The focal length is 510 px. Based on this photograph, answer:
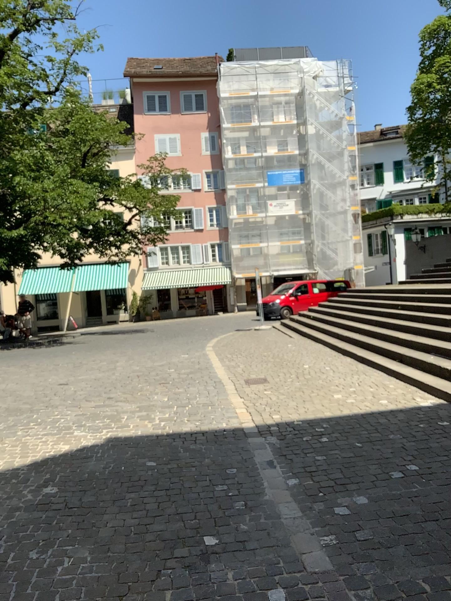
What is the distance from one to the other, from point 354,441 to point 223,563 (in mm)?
2125

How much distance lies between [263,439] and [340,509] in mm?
1582

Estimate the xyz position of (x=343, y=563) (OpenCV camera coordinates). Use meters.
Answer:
(0.60, 1.37, 2.62)

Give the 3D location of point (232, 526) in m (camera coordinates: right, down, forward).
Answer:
(0.04, 1.40, 3.12)

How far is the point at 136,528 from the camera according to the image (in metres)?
3.16

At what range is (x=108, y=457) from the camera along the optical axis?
4.45 m

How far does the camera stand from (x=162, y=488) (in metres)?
3.75

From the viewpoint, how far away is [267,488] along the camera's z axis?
11.9 ft

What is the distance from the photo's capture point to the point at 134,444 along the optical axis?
4809 millimetres

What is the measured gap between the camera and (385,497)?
3.33m

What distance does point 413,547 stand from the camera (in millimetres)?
2711

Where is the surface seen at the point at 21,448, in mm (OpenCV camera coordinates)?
(-1942, 1417, 4781)

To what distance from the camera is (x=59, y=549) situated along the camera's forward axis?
293cm

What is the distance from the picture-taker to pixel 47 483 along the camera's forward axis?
390 centimetres
